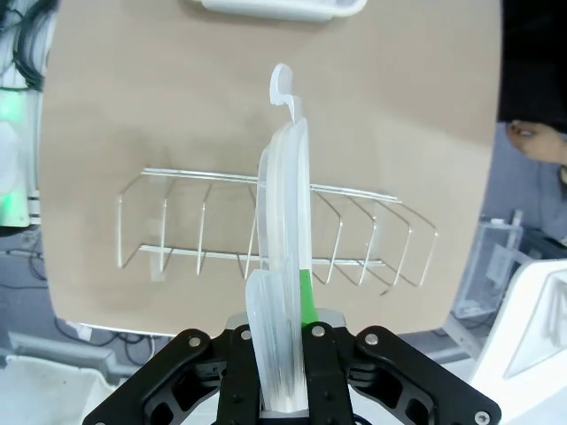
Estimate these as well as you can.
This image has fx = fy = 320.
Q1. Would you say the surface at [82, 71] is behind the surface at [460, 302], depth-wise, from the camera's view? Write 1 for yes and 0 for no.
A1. 0

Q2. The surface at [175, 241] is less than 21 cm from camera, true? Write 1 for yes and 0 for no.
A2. 0

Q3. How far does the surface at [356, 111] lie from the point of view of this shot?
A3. about 35.0 cm

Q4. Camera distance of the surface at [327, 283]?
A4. about 40.6 cm

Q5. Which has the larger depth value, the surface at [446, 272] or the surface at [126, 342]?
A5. the surface at [126, 342]

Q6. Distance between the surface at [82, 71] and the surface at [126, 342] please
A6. about 138.2 cm

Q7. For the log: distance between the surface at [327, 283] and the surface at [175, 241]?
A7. about 19.5 cm

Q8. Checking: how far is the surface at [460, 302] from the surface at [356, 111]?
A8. about 166.0 cm

